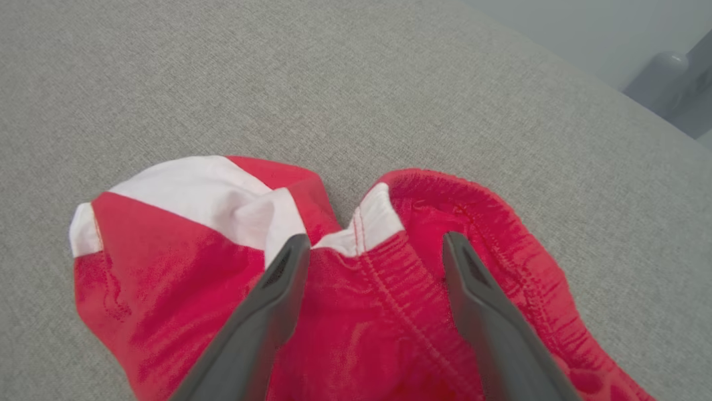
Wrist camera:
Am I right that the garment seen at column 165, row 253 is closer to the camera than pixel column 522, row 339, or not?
no
